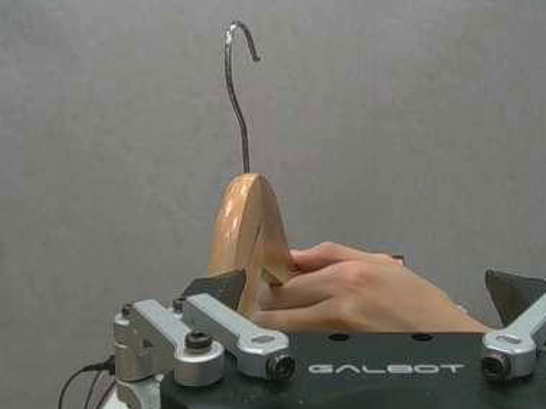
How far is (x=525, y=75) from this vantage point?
1.64 m

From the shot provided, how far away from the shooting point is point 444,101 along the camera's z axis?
1.62 metres

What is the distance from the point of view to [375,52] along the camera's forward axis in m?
1.61

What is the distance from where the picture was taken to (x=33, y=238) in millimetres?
1556

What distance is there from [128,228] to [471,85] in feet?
3.50

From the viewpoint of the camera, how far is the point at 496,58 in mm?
1630

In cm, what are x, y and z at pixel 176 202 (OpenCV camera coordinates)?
(-25.7, -0.9, 157.7)

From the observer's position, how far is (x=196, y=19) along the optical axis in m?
1.57

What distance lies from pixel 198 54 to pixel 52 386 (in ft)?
3.12

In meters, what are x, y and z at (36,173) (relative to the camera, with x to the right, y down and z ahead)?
(-0.615, -0.085, 1.555)

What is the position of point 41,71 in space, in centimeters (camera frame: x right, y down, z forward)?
(-61.4, -35.9, 155.3)

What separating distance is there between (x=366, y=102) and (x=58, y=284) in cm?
96.5

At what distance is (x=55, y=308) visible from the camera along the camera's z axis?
61.43 inches

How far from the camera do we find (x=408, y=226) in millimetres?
1614

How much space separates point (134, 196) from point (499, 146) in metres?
1.06

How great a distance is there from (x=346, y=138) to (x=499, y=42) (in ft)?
1.88

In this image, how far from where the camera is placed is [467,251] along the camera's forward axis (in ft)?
5.33

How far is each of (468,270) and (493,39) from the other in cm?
70.5
